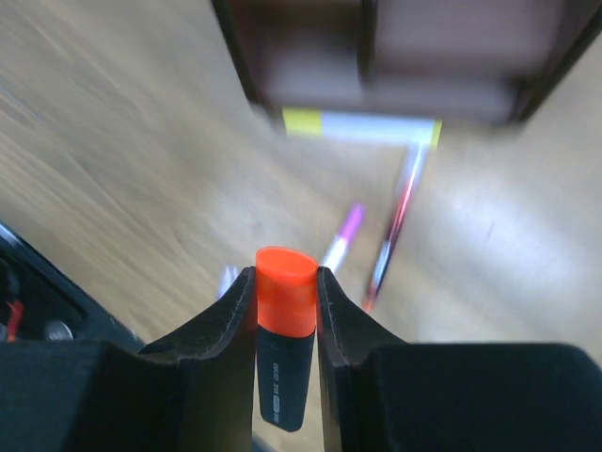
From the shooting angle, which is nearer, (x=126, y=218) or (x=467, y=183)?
(x=467, y=183)

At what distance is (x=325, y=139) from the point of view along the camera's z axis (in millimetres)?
307

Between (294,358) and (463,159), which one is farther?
(463,159)

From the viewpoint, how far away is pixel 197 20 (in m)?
0.313

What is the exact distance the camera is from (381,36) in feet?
0.682

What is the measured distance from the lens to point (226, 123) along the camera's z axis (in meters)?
0.320

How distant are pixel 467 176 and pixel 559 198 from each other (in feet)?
0.234

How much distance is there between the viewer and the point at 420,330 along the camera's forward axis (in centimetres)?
31.3

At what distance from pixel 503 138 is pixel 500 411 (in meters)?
0.302

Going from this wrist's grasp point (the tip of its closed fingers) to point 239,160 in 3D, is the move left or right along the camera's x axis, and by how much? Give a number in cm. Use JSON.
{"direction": "left", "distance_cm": 5.0}

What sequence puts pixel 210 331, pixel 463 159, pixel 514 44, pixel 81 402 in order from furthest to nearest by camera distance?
pixel 463 159
pixel 514 44
pixel 210 331
pixel 81 402

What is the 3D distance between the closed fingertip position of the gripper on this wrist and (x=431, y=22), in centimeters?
16.5

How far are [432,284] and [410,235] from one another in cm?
4.5

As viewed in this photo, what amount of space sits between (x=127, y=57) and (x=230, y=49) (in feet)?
0.554

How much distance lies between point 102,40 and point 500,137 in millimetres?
352

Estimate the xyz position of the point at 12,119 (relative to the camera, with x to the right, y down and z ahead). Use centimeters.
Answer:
(-28.2, -10.5, 35.4)

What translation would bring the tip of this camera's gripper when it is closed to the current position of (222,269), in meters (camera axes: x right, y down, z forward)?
(-0.068, 0.018, 0.187)

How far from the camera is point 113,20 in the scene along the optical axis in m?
0.325

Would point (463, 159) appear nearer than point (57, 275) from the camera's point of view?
Yes

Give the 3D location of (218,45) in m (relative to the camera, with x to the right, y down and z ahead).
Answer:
(-0.072, -0.155, 0.312)

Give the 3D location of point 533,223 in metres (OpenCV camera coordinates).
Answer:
(0.182, -0.003, 0.289)

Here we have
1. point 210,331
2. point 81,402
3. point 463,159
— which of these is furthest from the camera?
point 463,159

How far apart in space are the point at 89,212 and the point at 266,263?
28.9 cm

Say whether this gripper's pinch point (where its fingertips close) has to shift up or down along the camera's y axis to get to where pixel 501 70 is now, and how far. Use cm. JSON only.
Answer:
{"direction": "up", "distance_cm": 10.9}

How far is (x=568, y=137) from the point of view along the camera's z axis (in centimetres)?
27.7

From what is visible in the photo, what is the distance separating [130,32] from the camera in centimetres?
32.4

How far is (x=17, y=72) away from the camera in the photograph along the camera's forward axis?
34.7cm
